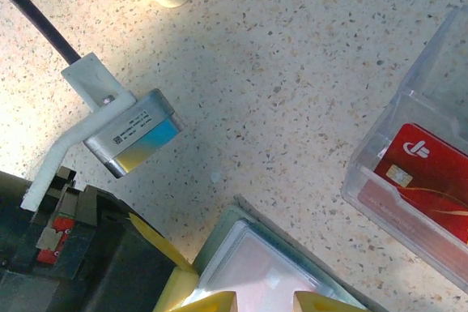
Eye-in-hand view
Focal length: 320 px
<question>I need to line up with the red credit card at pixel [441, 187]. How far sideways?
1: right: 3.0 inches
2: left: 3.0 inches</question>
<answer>1: right: 3.0 inches</answer>
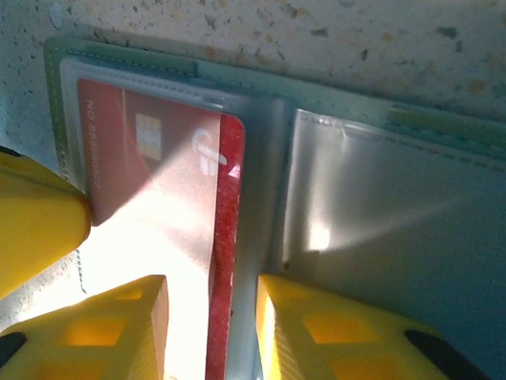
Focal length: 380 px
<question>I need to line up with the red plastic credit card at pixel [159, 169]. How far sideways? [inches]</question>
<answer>left: 0.5 inches</answer>
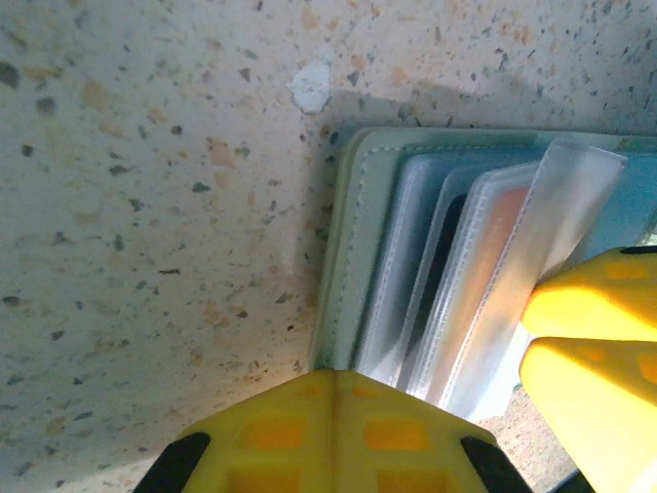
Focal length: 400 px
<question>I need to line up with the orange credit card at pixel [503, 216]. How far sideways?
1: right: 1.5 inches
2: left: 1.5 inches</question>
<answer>1: right: 1.5 inches</answer>
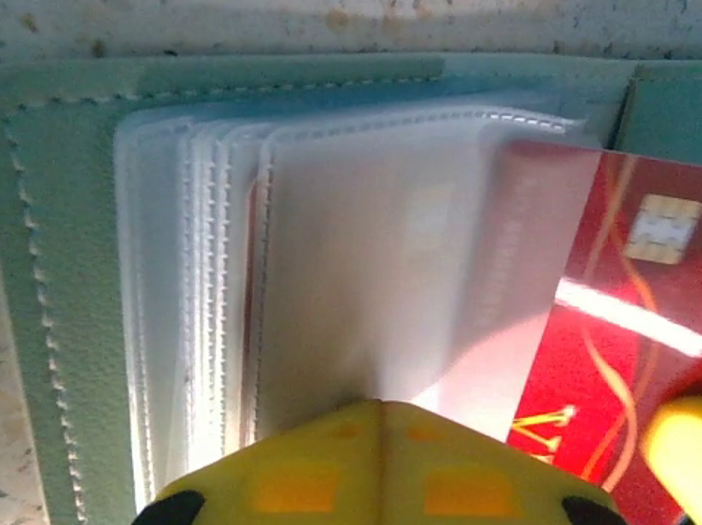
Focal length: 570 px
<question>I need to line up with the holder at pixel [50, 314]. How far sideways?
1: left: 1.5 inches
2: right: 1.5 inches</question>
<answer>1: left: 1.5 inches</answer>
